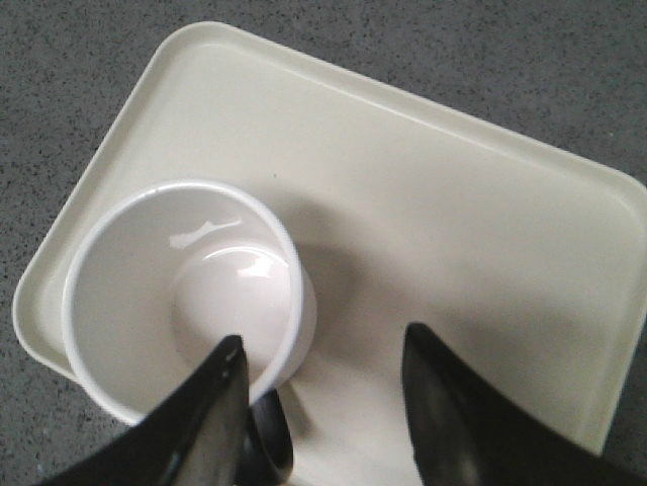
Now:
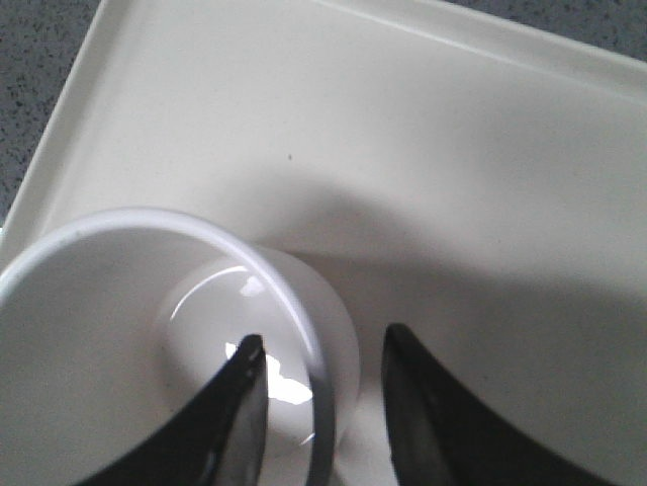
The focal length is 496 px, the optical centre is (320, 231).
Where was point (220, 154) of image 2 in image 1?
[225, 172]
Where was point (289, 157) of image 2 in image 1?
[274, 176]
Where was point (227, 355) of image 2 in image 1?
[222, 310]
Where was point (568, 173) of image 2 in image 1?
[456, 195]
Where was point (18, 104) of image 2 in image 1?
[75, 129]
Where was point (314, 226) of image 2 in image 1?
[289, 223]
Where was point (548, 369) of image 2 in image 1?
[441, 321]
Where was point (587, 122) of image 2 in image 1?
[469, 164]
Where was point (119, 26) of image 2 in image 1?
[159, 81]
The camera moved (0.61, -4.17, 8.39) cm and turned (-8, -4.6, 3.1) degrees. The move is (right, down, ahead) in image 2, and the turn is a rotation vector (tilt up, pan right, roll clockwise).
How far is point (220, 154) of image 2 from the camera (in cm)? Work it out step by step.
Match in image 1: (225, 172)
Lens distortion: small
With the camera's turn undone = (225, 172) rotated by (8, 4.6, -3.1) degrees = (259, 106)
Disparity in y = 106 − 154 = -48 px
Pixels from centre = 106 − 231 = -125 px
Depth = (focal length × move down − pixels from centre × move ahead) ÷ disparity = (496 × (-4.17) − (-125) × 8.39) ÷ (-48) = (-2068.32 − (-1048.75)) ÷ (-48) = -1019.57 ÷ (-48) = 21.2 cm
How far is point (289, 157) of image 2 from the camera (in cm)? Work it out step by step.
Match in image 1: (274, 176)
Lens distortion: small
With the camera's turn undone = (274, 176) rotated by (8, 4.6, -3.1) degrees = (308, 106)
Disparity in y = 106 − 157 = -51 px
Pixels from centre = 106 − 231 = -125 px
Depth = (focal length × move down − pixels from centre × move ahead) ÷ disparity = (496 × (-4.17) − (-125) × 8.39) ÷ (-51) = (-2068.32 − (-1048.75)) ÷ (-51) = -1019.57 ÷ (-51) = 20.0 cm
